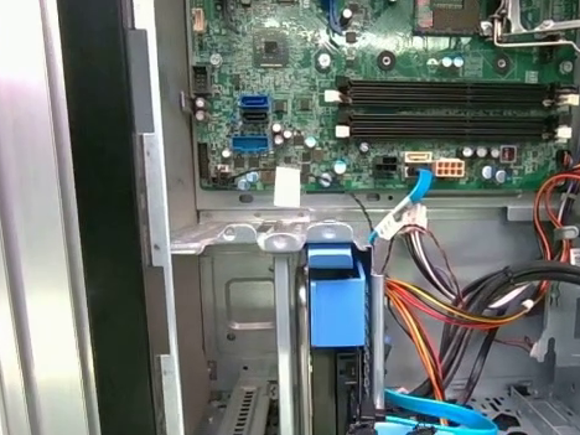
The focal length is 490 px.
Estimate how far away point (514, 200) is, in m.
0.353
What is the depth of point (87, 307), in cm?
16.7
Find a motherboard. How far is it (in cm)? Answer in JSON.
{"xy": [360, 78], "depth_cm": 31.9}
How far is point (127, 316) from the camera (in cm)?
16.9
